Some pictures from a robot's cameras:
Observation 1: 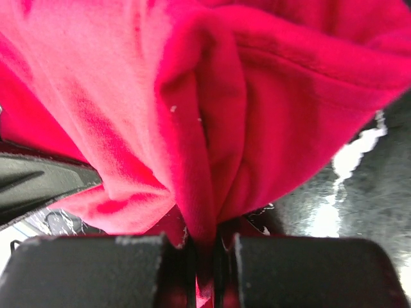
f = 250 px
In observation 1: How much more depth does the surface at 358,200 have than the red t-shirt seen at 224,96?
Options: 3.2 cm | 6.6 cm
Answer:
3.2 cm
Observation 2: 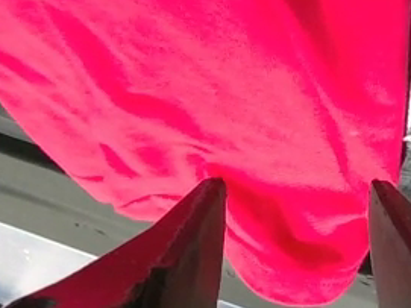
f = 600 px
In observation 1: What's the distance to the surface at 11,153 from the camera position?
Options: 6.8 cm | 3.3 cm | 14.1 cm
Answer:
14.1 cm
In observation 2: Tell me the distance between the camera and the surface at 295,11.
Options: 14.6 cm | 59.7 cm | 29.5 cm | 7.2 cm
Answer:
14.6 cm
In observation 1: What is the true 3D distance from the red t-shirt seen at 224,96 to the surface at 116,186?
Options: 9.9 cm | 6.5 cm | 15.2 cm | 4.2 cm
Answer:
9.9 cm
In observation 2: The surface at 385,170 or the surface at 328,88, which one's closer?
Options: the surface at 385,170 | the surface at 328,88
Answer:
the surface at 328,88
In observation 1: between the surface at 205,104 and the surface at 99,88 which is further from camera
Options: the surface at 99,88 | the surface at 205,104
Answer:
the surface at 99,88
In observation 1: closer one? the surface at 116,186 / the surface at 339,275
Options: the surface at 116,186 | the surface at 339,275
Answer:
the surface at 339,275
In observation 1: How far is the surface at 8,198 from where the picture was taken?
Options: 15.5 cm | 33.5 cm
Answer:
15.5 cm
